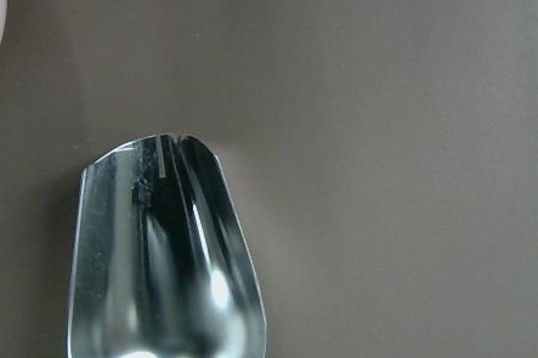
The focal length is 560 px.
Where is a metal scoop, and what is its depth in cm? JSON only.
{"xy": [168, 337], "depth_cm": 28.5}
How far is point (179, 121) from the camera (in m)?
0.301
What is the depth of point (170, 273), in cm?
28.6
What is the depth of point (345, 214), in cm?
30.5
